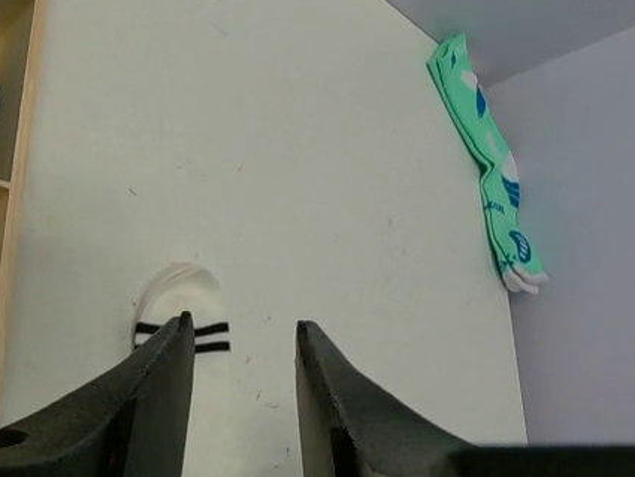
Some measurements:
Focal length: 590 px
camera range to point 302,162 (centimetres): 53.5
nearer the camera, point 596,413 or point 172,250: point 172,250
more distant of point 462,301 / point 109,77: point 462,301
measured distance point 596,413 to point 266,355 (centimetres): 53.2
